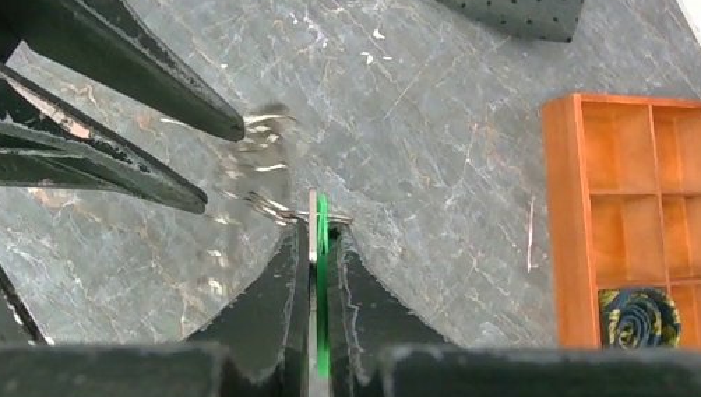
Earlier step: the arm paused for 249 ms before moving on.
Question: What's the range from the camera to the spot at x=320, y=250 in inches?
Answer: 4.8 inches

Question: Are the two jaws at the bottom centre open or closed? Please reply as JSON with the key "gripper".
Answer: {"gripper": "closed"}

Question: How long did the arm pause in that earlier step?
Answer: 249 ms

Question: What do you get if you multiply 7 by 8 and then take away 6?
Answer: 50

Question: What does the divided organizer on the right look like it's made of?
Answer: Wood

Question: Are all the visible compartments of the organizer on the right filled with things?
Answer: No, most are empty

